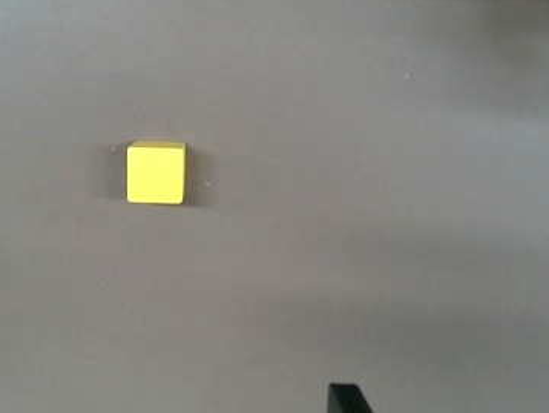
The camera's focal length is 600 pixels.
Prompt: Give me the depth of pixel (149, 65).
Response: 54 cm

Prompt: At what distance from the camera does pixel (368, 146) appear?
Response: 58 cm

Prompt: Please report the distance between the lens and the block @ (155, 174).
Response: 52 cm

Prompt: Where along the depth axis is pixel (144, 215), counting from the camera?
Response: 57 cm

